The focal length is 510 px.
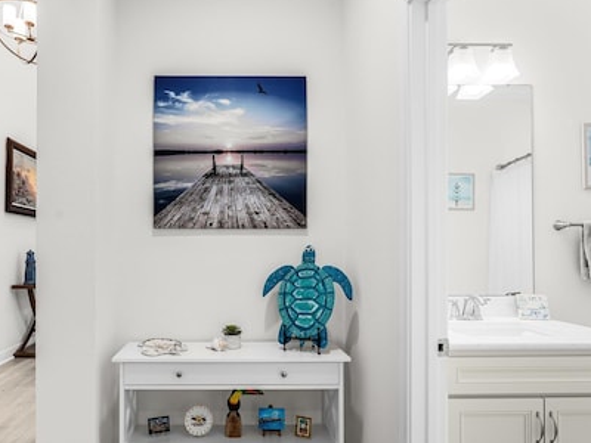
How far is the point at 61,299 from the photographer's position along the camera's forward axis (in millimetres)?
1976

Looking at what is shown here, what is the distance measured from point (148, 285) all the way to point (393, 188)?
1278 mm

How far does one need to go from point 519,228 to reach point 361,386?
123 centimetres

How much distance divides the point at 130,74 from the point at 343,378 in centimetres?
175

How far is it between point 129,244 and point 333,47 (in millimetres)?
1410

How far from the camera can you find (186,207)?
98.0 inches

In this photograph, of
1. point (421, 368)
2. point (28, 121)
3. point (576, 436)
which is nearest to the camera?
point (421, 368)

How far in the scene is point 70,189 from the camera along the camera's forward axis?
2016mm

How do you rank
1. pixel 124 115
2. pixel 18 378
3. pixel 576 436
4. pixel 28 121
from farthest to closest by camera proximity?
pixel 28 121, pixel 18 378, pixel 124 115, pixel 576 436

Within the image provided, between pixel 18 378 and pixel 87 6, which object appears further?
pixel 18 378

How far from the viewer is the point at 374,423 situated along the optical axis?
2069 millimetres

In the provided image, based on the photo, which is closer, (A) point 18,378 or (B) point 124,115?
(B) point 124,115

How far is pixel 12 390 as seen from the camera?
12.5 feet

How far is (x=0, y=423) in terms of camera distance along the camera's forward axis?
3.12 meters

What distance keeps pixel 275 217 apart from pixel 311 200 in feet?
0.66

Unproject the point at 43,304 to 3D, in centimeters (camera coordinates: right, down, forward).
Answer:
(-103, 34, 197)

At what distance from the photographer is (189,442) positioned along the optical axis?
7.03ft

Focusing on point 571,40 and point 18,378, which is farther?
point 18,378

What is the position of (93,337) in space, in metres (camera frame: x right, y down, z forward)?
(-0.82, 0.47, 1.98)

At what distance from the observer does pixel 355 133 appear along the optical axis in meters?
2.43

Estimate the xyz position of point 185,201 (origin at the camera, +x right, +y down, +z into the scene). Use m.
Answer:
(-0.55, -0.10, 2.49)

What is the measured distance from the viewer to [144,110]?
8.15ft

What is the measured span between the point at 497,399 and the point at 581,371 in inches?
13.3
